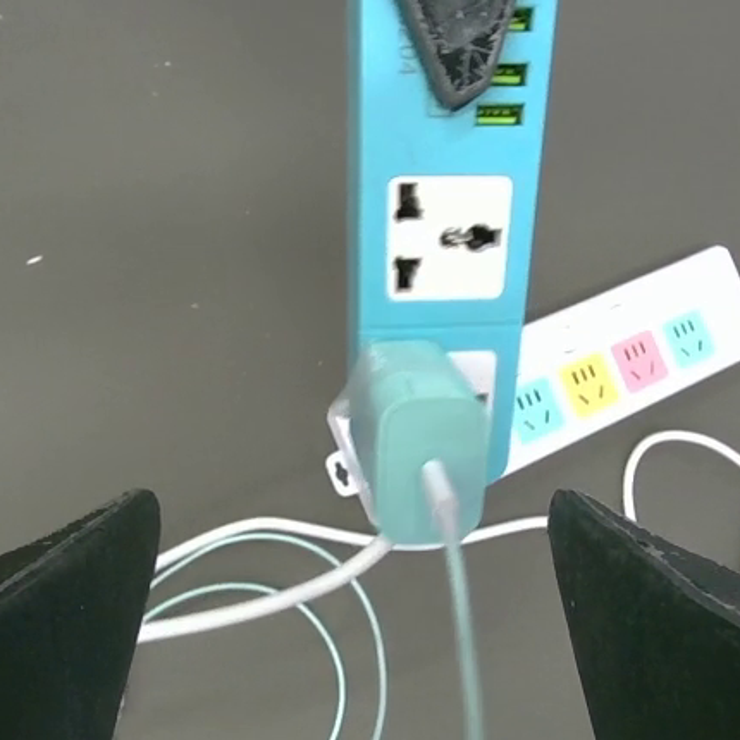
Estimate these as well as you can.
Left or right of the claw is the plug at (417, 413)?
right
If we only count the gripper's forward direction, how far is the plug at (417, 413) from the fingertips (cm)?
2 centimetres
